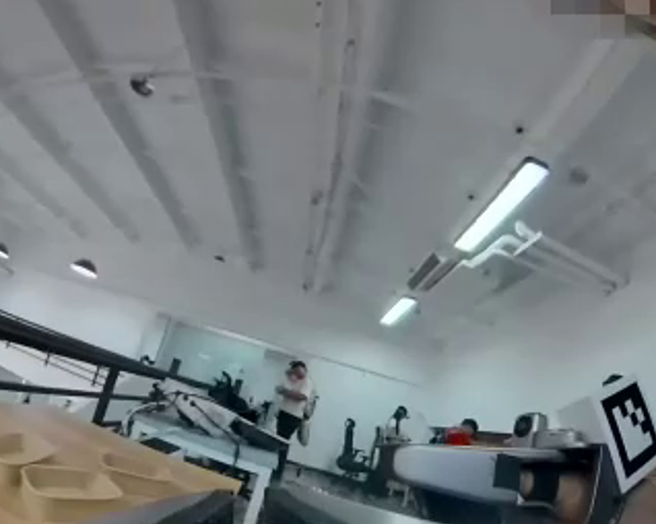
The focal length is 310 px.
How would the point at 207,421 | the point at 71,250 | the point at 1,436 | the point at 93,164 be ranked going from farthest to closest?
1. the point at 71,250
2. the point at 93,164
3. the point at 207,421
4. the point at 1,436

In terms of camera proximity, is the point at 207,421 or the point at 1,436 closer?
the point at 1,436

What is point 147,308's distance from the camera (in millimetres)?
5521

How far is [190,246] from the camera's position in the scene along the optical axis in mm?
6022

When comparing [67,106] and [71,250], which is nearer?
[67,106]

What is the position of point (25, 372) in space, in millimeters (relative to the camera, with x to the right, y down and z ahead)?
(-6389, 2074, 4435)

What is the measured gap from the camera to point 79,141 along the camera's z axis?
143.28 inches

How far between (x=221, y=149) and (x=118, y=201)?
2915 mm

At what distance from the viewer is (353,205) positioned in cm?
395.6

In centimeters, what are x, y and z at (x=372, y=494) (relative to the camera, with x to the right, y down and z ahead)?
(92.4, 377.1, 438.4)

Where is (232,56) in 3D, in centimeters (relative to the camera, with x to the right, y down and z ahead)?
(-75.4, -187.4, 258.9)

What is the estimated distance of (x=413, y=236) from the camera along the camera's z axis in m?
4.12

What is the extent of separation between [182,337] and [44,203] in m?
3.85

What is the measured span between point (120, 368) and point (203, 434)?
614mm

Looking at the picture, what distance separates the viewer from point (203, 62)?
8.410ft

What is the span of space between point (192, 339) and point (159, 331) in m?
0.69

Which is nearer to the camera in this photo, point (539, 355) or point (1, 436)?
point (1, 436)

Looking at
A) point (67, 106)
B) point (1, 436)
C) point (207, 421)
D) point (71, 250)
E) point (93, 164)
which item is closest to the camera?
point (1, 436)

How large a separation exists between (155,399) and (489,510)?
1727 mm

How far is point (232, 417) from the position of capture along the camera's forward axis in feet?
4.84

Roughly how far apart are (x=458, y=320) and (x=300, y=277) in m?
3.02

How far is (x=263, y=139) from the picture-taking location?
3458mm

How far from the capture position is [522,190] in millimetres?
2219
